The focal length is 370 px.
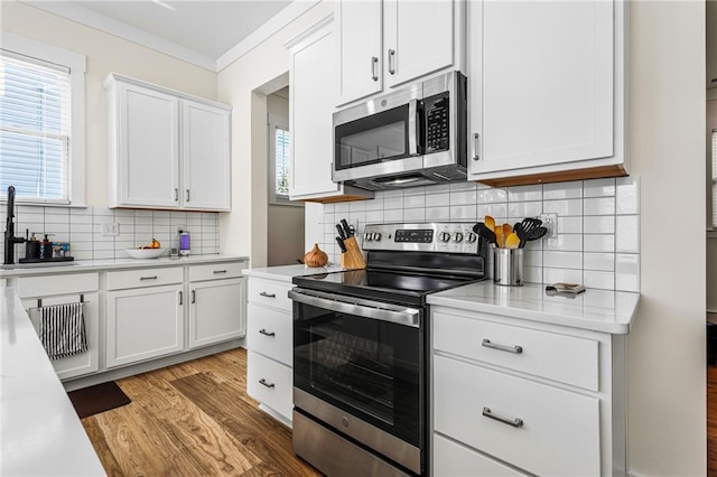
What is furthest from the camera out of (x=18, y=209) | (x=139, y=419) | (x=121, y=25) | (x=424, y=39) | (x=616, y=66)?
(x=121, y=25)

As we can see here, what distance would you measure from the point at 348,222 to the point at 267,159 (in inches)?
60.6

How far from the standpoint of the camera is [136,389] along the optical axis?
104 inches

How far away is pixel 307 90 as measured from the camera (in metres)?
2.33

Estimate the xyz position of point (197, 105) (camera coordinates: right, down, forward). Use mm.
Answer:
(-1488, -1229, 3459)

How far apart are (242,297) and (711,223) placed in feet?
14.5

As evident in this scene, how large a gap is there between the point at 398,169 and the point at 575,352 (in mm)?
1051

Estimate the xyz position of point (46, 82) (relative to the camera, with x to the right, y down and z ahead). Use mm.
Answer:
(-2436, -1220, 2918)

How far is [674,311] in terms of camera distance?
1.39 metres

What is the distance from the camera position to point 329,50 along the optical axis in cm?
218

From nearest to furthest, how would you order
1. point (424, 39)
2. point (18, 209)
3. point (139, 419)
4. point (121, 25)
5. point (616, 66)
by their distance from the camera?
1. point (616, 66)
2. point (424, 39)
3. point (139, 419)
4. point (18, 209)
5. point (121, 25)

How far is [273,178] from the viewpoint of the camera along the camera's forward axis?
13.3 feet

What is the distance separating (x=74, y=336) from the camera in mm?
2518

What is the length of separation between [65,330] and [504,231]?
280 centimetres

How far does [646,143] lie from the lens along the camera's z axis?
143 centimetres

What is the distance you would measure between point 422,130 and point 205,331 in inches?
102

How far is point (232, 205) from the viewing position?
3693 mm

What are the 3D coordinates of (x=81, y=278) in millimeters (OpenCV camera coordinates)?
(-1920, 275, 2588)

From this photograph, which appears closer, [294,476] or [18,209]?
[294,476]

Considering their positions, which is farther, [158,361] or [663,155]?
[158,361]

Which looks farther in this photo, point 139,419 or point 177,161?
point 177,161

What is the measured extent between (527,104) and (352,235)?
4.06 feet

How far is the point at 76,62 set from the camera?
3008mm
